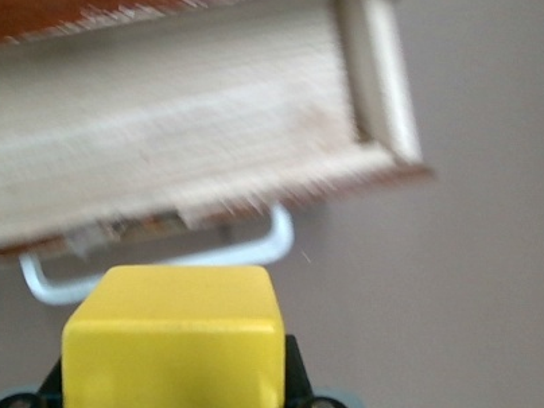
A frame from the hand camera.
Prompt: I want to know how far pixel (x=519, y=323) is from the camera.
Response: 0.507 meters

Prompt: Work out how far pixel (x=263, y=65) is from the camera's viewpoint.
Response: 0.345 meters

Prompt: which one closer to camera, pixel (x=199, y=156) or pixel (x=264, y=201)?
Response: pixel (x=264, y=201)

Prompt: How far is pixel (x=239, y=163) from where the picture was taken?
Response: 0.348 meters

Prompt: From the camera, how far is pixel (x=370, y=62)?
Response: 0.325 meters

Prompt: Report the point-to-point distance between pixel (x=263, y=65) and pixel (x=199, y=156).
Response: 0.074 meters

